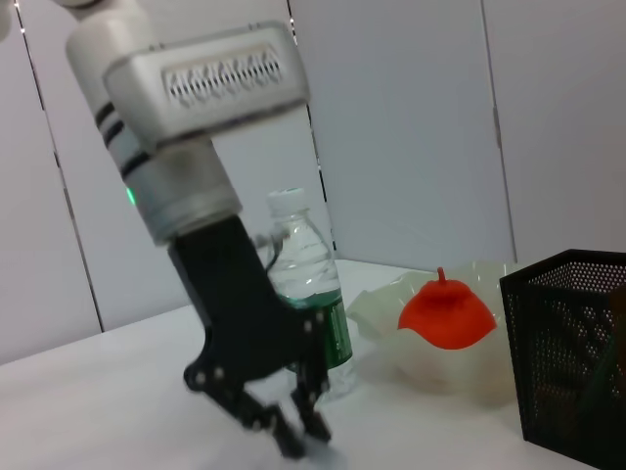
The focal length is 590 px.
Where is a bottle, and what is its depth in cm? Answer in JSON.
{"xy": [303, 273], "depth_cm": 48.1}
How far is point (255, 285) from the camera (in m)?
0.35
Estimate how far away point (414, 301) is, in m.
0.53
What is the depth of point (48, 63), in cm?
82.8
